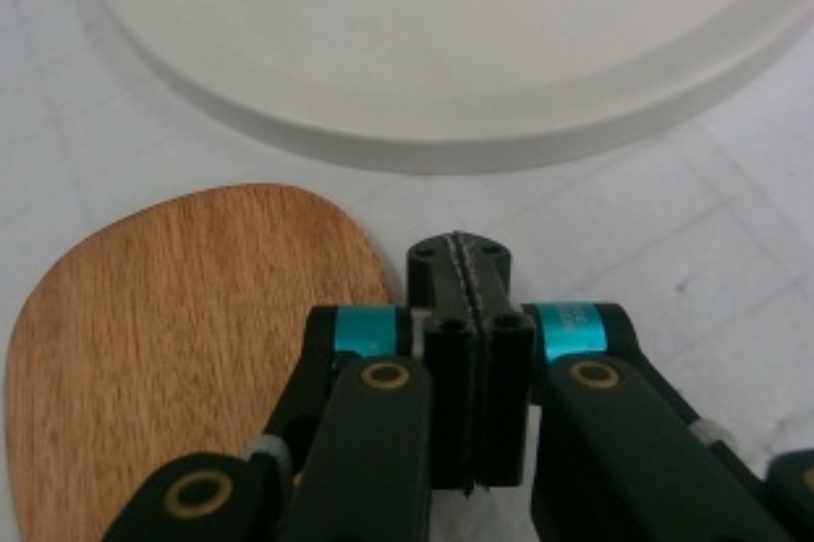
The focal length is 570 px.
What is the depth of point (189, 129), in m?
0.134
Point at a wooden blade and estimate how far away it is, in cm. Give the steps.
Position in the image: (181, 344)
Opposite edges: (8, 462), (342, 213)
Apparent size = sqrt((342 - 8)^2 + (462 - 213)^2) = 417 px
Real size: about 7.8 cm
Distance from the camera = focal length * real size / apparent size = 570 * 7.8 / 417 = 10.7 cm
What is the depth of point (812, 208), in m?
0.111
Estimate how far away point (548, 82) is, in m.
0.113
